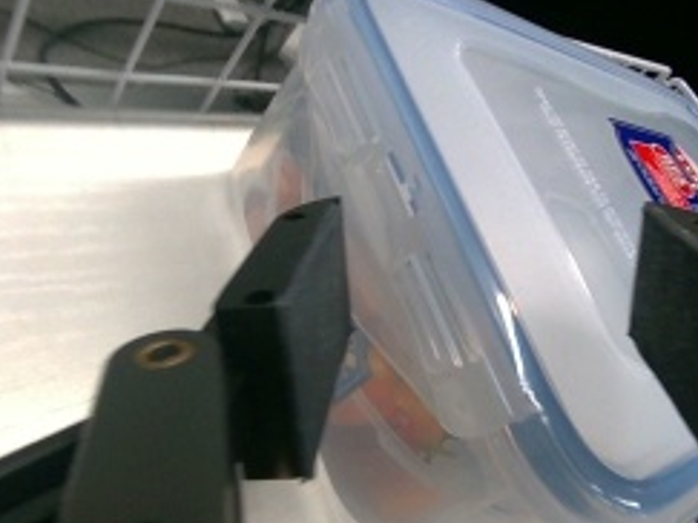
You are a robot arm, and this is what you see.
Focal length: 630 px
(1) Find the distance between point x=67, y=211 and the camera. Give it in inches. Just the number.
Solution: 14.7
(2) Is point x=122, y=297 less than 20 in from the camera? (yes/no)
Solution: Yes
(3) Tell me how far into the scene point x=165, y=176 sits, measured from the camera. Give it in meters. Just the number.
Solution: 0.417
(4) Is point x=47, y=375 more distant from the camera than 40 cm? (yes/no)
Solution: No
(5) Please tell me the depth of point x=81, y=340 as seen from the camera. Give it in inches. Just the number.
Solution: 13.2
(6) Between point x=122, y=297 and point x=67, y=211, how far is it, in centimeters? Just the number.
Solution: 5.9
